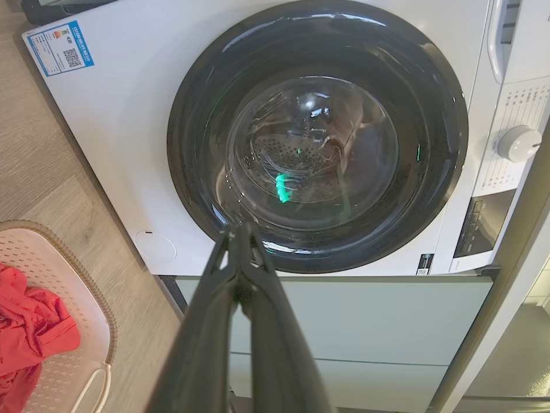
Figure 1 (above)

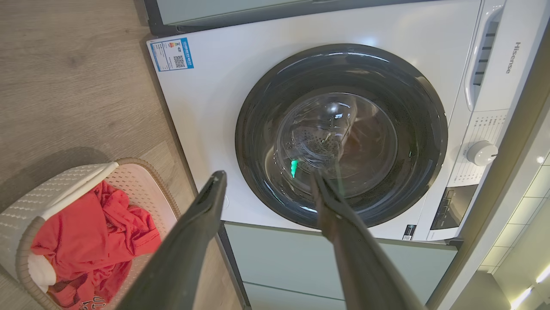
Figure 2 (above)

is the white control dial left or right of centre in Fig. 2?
right

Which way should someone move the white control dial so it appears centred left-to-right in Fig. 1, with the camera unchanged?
left

